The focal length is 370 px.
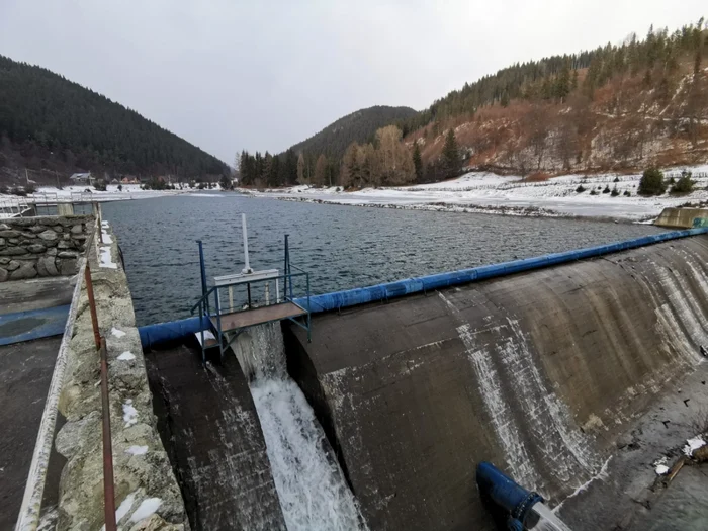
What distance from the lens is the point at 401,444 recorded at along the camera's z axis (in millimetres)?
6887

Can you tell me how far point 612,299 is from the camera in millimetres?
12727

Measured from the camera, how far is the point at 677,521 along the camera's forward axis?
24.2 feet

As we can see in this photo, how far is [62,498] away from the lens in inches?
128

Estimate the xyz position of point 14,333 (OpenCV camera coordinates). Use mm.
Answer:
(-6995, 1397, 7617)

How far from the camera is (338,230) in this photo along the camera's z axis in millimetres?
34906

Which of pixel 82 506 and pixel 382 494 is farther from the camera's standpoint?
pixel 382 494

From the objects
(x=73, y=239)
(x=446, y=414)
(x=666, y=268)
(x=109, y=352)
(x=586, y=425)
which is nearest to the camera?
(x=109, y=352)

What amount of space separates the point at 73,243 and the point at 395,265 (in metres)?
15.0

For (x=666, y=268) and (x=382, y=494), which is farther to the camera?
(x=666, y=268)

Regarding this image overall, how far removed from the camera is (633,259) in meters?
15.8

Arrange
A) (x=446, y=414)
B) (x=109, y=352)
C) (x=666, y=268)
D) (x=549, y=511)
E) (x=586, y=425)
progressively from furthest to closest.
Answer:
1. (x=666, y=268)
2. (x=586, y=425)
3. (x=446, y=414)
4. (x=549, y=511)
5. (x=109, y=352)

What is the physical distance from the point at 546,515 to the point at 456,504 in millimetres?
1473

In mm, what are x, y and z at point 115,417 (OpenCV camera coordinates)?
(-2677, 1705, 4152)

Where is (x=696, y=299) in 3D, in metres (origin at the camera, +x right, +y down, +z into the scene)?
(14.67, 1.47, 15.84)

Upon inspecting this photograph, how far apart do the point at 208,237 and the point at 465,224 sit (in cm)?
2481

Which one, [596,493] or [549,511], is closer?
[549,511]

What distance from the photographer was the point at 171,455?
534 centimetres

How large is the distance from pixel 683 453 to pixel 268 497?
1002 centimetres

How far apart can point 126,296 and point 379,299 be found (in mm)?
5676

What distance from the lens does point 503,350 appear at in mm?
9203

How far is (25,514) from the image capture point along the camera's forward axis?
2.23 meters

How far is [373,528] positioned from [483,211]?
47452mm
